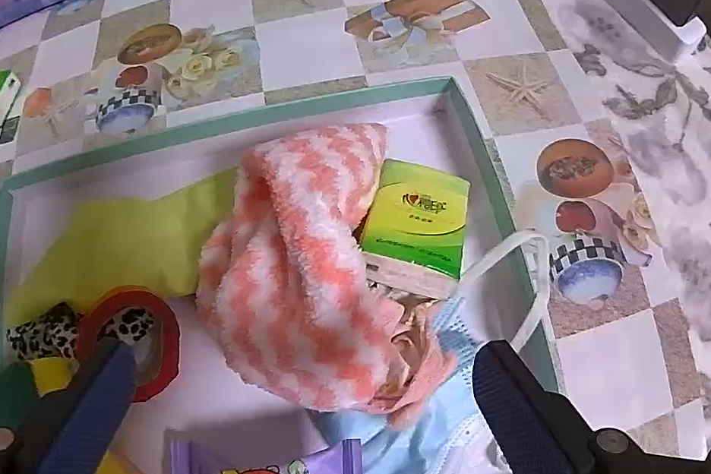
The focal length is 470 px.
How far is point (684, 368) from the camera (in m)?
0.187
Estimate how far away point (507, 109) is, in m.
0.266
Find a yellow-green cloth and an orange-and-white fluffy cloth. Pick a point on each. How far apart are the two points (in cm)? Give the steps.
Yellow-green cloth: pixel (116, 241), depth: about 23.6 cm
Orange-and-white fluffy cloth: pixel (289, 306), depth: about 17.5 cm
Gap in the image plane: about 9.6 cm
Depth gap = 23.6 - 17.5 = 6.1 cm
Distance = sqrt(gap in the image plane^2 + depth gap^2) = sqrt(9.6^2 + 6.1^2) = 11.4 cm
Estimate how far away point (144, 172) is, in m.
0.278
